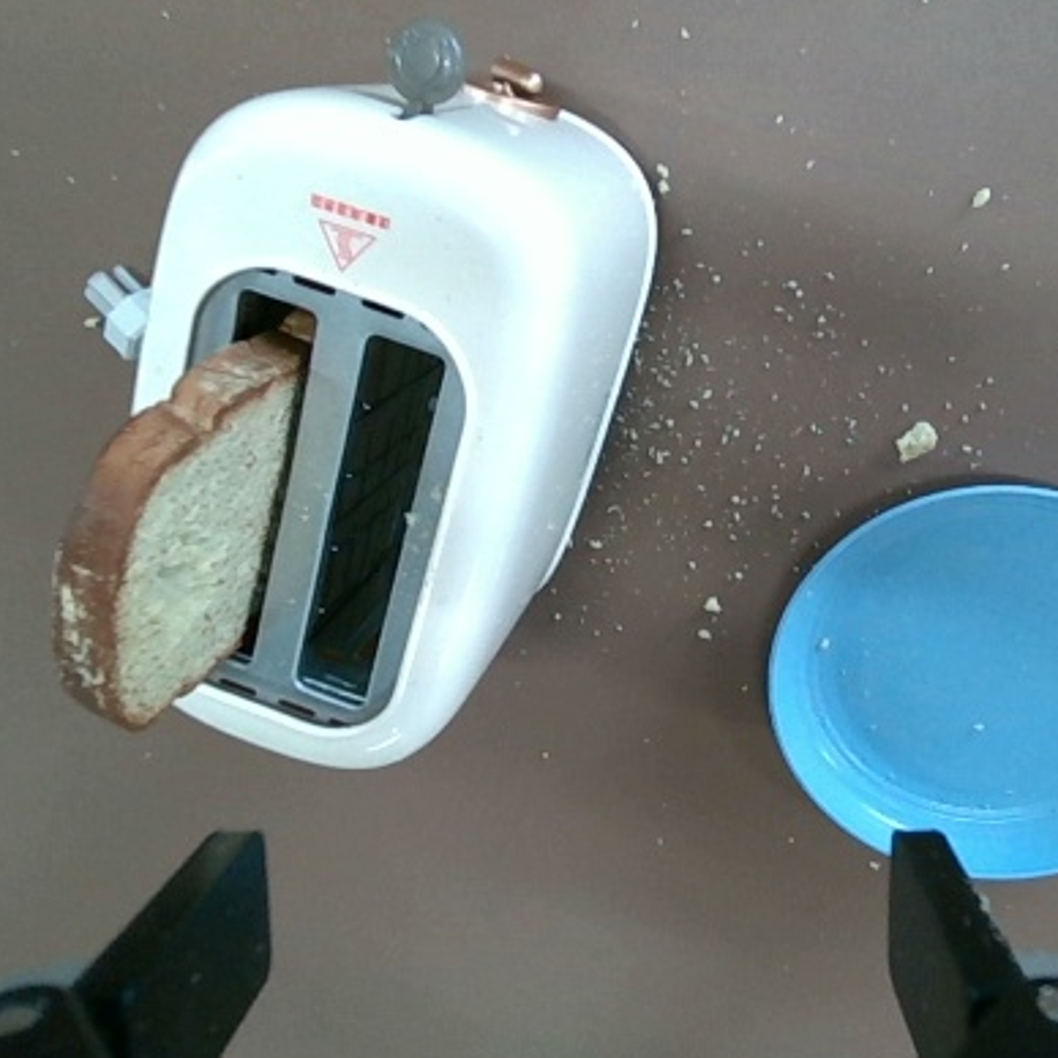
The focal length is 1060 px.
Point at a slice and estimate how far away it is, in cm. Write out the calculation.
Position in the image: (164, 549)
Endpoints: (109, 718), (233, 345)
Size in the image = √((233 - 109)² + (718 - 345)²) = 393 px
True size ≈ 11.1 cm
Distance = focal length × true size / size in the image = 1060 × 11.1 / 393 = 29.9 cm
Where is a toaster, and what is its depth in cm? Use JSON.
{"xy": [456, 230], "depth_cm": 29.7}
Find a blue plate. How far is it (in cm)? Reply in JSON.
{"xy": [1002, 672], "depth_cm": 48.6}
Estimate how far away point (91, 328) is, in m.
0.509
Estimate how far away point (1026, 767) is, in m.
0.499
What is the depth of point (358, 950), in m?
0.614
